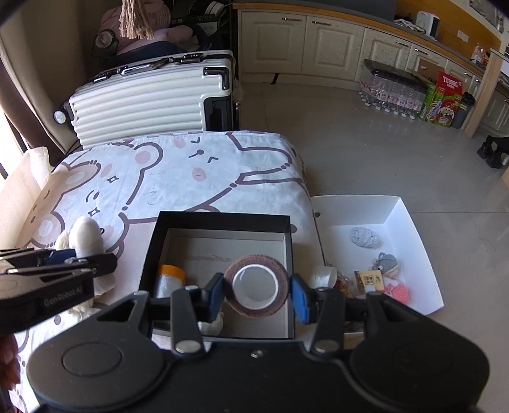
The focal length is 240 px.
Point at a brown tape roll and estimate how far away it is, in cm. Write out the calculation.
Pixel: (257, 286)
Edges: (255, 255), (257, 317)
Size in the image = sqrt((257 - 255)**2 + (317 - 255)**2) = 62 px
Real size ~ 3.6 cm
Distance = focal length * real size / size in the image = 240 * 3.6 / 62 = 13.9 cm
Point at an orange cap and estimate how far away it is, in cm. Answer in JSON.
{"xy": [163, 270], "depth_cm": 31.5}
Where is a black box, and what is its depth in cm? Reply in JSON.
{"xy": [202, 244], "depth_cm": 38.7}
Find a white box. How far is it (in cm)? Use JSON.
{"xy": [386, 215], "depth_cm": 60.4}
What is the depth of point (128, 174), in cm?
49.9
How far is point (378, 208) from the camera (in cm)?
58.4
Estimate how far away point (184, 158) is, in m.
0.529
